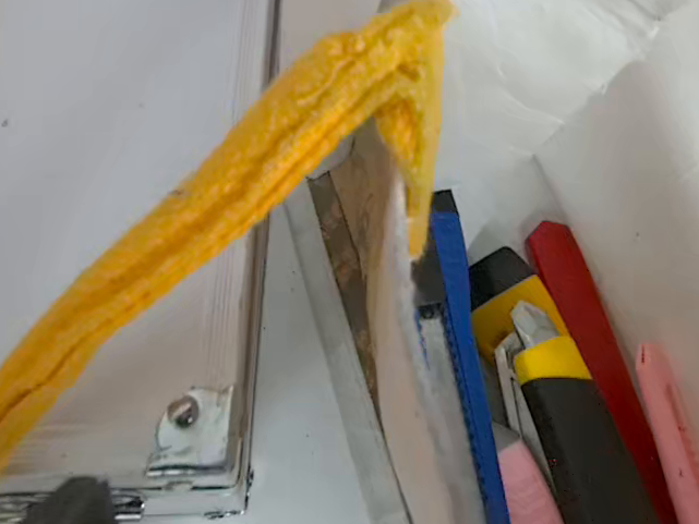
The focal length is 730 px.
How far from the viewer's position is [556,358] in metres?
0.302

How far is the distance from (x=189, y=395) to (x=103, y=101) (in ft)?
0.228

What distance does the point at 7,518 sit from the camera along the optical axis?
203 mm

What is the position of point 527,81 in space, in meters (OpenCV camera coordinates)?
(0.052, -0.049, 0.204)

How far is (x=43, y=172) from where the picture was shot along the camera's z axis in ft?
0.592

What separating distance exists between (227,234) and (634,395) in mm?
245

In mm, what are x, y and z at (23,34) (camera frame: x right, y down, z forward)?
(-78, -54, 189)

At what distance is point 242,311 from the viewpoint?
0.176 metres

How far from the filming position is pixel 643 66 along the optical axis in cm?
20.4

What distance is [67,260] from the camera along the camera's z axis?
0.577ft

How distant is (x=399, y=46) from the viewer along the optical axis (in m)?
0.111

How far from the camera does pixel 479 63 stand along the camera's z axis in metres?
0.201

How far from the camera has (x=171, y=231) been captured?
5.02 inches

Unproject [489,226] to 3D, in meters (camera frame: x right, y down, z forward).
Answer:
(0.068, -0.017, 0.350)
